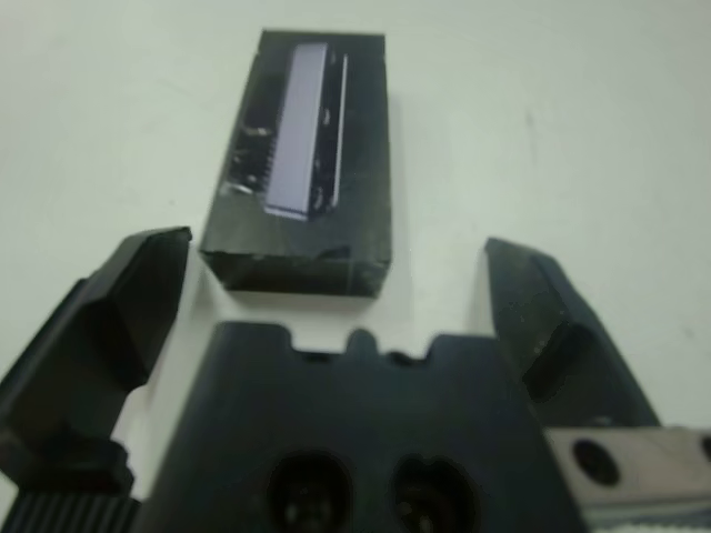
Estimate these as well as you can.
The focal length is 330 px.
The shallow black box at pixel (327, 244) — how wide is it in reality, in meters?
0.053 m
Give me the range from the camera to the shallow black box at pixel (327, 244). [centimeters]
9.4 cm
